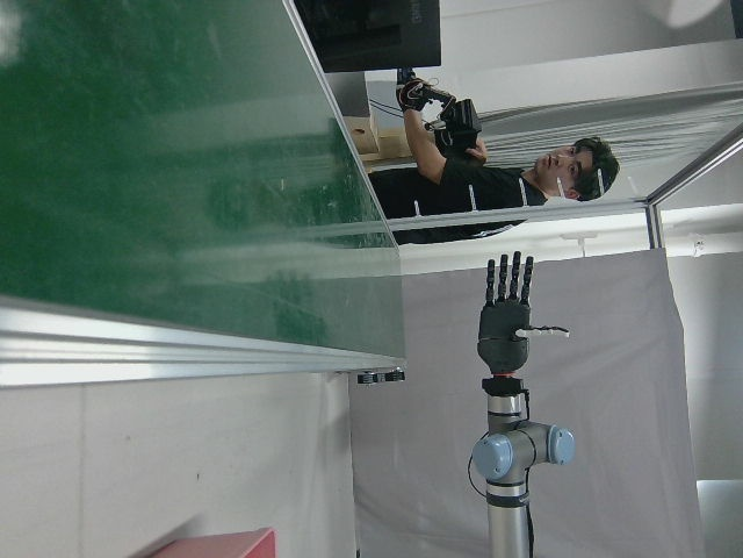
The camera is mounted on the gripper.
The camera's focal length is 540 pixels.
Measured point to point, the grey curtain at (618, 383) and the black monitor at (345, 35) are 115.0 cm apart.
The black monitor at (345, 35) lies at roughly 107.9 cm from the camera.
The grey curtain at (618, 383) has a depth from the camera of 149.0 cm.
